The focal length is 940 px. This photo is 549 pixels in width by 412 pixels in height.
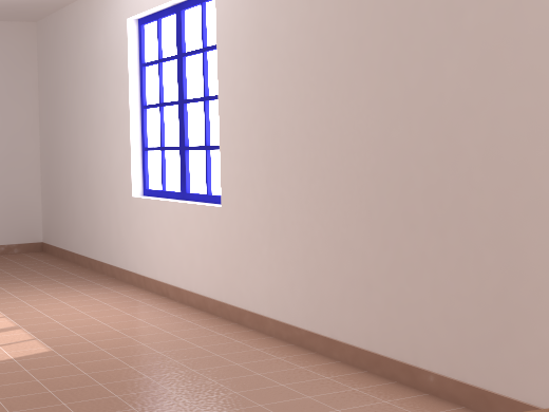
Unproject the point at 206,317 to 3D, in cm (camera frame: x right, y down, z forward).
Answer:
(-44, 71, 608)

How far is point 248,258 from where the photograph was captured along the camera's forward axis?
5696 mm

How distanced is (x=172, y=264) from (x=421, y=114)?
124 inches

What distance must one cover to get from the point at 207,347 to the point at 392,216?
1.45 meters

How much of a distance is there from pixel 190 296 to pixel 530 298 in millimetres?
3324

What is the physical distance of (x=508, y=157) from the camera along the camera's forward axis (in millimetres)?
3627

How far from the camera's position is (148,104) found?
754 centimetres

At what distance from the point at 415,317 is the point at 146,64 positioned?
3891 millimetres

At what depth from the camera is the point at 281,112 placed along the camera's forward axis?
522cm

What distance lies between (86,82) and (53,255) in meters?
2.16

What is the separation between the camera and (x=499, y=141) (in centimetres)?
366

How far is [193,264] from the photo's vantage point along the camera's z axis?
6.46 metres

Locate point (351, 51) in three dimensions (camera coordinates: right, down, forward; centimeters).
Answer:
(37, -76, 456)

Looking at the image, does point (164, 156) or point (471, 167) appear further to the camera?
point (164, 156)

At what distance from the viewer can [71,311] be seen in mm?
6442

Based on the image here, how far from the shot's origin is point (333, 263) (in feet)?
15.8

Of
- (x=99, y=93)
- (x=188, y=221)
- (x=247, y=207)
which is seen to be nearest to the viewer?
(x=247, y=207)

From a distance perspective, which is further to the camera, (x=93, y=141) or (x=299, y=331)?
(x=93, y=141)

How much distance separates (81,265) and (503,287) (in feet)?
19.1

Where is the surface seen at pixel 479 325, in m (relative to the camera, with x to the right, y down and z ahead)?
(0.83, 0.48, 3.85)

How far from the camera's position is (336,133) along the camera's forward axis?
4722mm

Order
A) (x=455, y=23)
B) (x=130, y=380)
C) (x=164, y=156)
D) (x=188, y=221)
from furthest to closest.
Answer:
(x=164, y=156) → (x=188, y=221) → (x=130, y=380) → (x=455, y=23)

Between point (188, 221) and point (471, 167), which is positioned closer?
point (471, 167)
